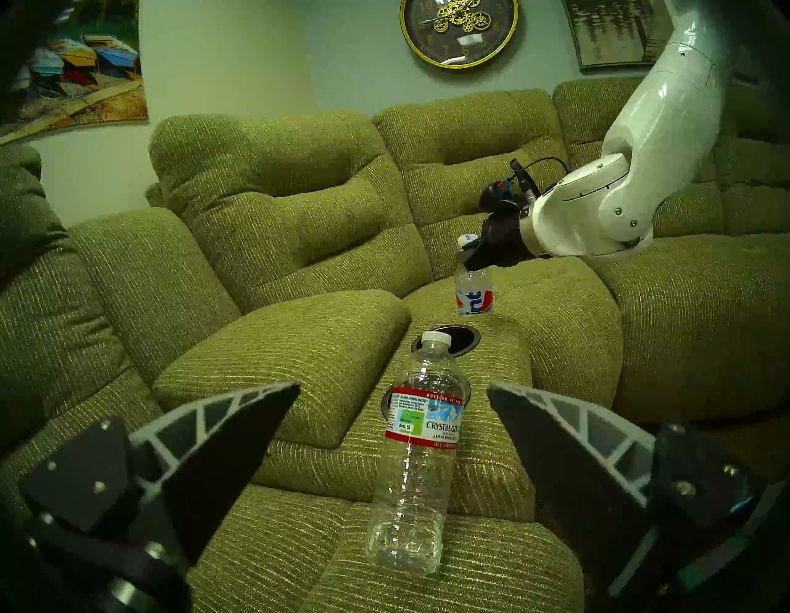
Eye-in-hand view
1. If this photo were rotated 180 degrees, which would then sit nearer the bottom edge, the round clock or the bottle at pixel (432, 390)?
The round clock.
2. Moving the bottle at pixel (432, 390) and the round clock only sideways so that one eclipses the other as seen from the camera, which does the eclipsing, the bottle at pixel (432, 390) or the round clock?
The bottle.
